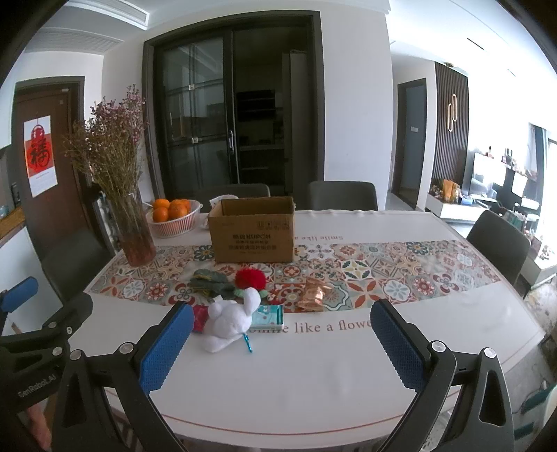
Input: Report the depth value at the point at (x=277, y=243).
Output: 23.0 inches.
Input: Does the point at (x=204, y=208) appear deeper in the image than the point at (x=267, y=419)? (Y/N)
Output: Y.
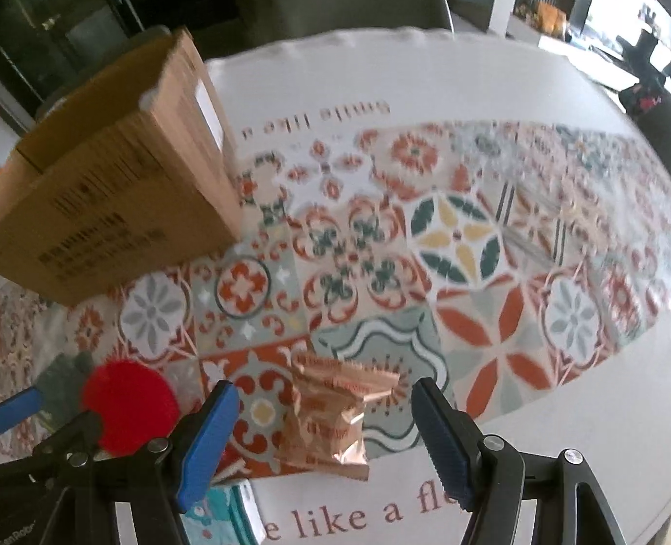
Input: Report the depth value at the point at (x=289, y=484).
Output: 6.8 inches.
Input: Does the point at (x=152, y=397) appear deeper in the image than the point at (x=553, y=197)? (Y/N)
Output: N.
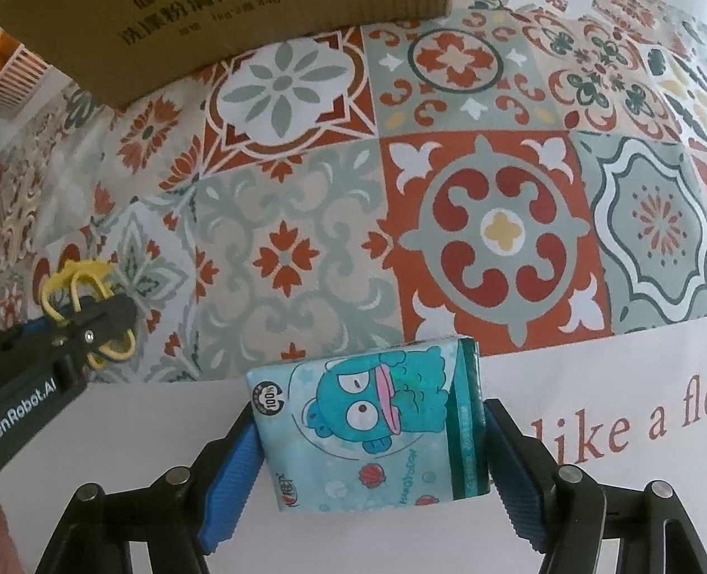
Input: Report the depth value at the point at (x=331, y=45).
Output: 6.3 inches.
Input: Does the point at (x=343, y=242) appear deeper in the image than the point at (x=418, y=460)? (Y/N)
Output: Y.
